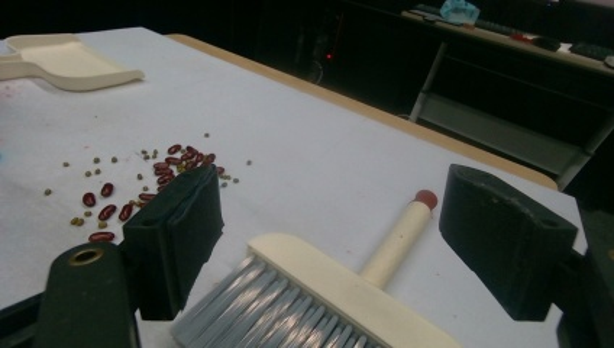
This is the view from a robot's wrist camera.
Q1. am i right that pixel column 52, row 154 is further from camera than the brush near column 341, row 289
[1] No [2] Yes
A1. [2] Yes

